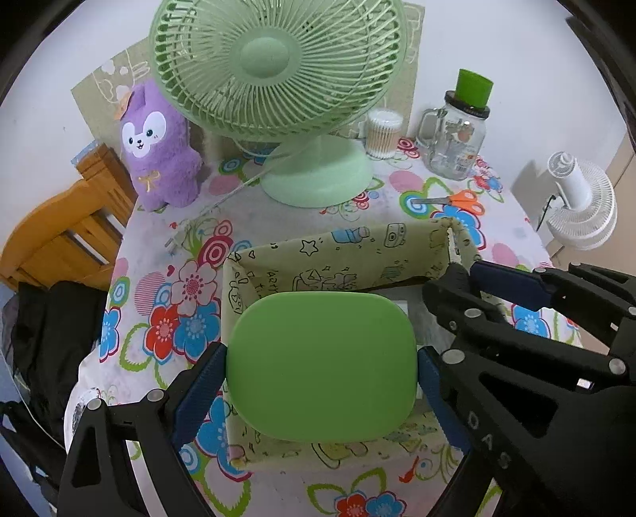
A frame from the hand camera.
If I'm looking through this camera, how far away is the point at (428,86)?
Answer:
That's 316 mm.
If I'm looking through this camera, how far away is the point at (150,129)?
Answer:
That's 236 mm.
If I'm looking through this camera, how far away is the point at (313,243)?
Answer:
That's 177 mm.
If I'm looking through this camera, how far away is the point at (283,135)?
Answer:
That's 214 mm.
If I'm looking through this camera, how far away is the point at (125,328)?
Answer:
That's 250 mm.
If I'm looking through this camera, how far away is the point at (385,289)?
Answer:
That's 251 mm.
